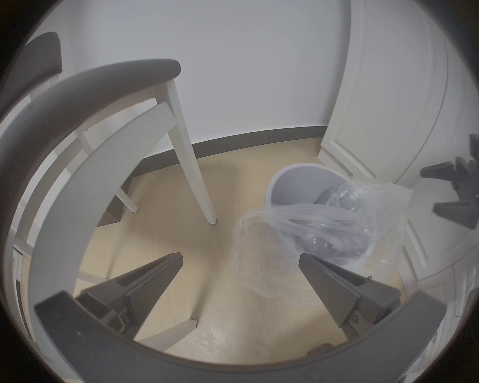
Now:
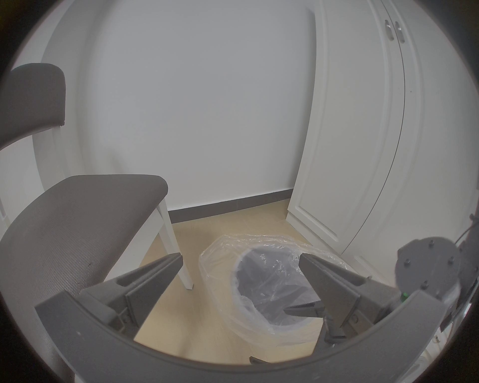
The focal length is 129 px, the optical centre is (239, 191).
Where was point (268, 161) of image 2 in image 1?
[300, 88]
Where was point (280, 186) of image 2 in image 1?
[313, 121]
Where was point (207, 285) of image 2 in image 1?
[232, 220]
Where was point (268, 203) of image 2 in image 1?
[298, 140]
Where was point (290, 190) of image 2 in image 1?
[324, 127]
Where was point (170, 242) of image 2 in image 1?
[186, 157]
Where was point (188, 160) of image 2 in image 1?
[207, 84]
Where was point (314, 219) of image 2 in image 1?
[353, 156]
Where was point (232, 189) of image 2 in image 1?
[259, 119]
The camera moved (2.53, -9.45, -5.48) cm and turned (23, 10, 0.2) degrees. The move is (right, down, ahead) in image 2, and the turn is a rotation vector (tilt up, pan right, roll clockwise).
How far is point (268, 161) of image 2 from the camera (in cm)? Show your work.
In image 1: (300, 88)
Lens distortion: too large to triangulate
Depth ≈ 79.1 cm
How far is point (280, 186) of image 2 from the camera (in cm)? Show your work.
In image 1: (313, 121)
Lens distortion: too large to triangulate
Depth ≈ 94.1 cm
